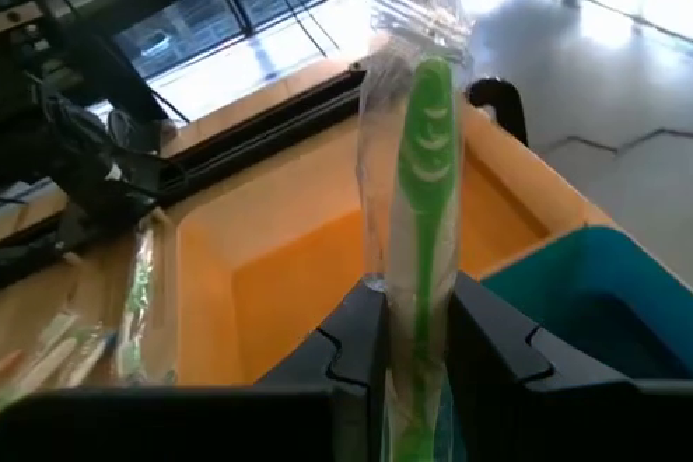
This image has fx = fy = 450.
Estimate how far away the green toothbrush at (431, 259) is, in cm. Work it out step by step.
Real size ≈ 1.3 cm
Edges: (388, 256), (455, 262)
Size in the image = sqrt((455 - 388)^2 + (262 - 256)^2) = 67 px
Depth = focal length * real size / size in the image = 450 * 1.3 / 67 = 8.7 cm
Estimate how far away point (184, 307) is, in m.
0.29
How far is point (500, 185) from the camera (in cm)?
34.9
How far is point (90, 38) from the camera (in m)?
0.72
